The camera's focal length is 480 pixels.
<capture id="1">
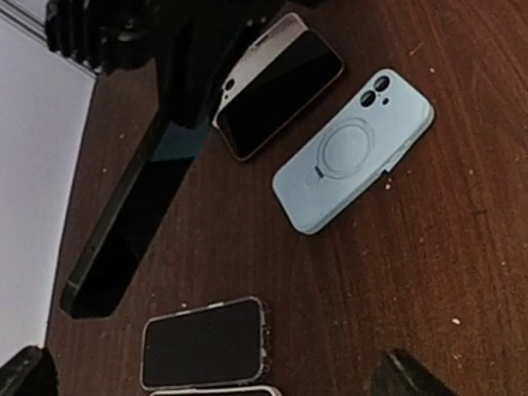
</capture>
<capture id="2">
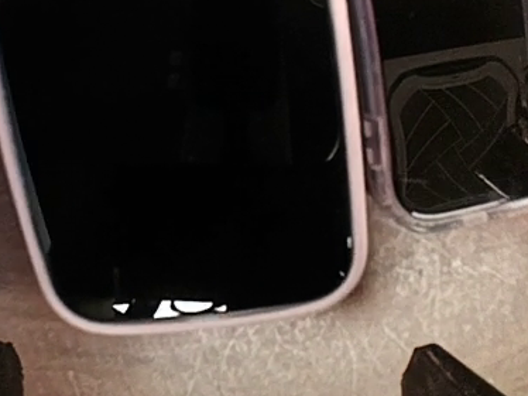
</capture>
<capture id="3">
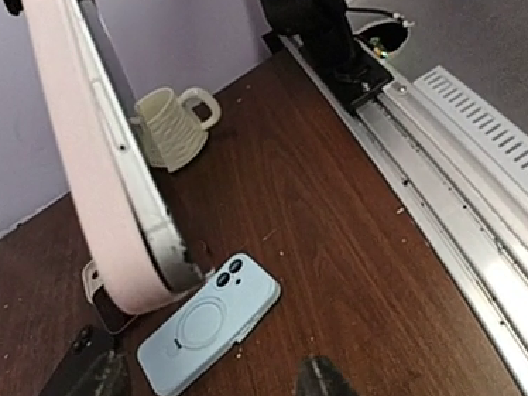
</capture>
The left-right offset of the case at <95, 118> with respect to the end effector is 27 millimetres left.
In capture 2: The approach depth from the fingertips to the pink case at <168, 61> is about 27 millimetres.
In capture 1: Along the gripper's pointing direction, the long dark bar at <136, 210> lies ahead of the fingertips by 108 millimetres.
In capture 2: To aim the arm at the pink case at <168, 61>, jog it 9 millimetres left and 61 millimetres up.
